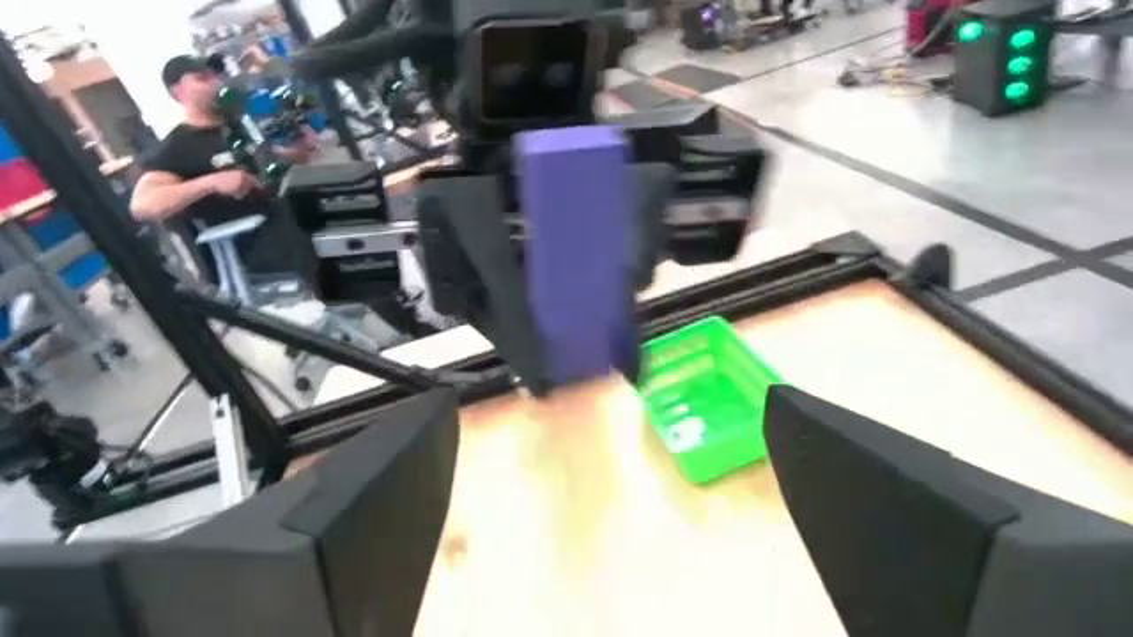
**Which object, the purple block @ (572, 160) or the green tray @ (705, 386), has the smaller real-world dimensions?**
the purple block

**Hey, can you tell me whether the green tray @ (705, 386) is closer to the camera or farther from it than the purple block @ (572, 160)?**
farther

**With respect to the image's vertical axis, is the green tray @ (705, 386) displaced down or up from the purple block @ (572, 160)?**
down

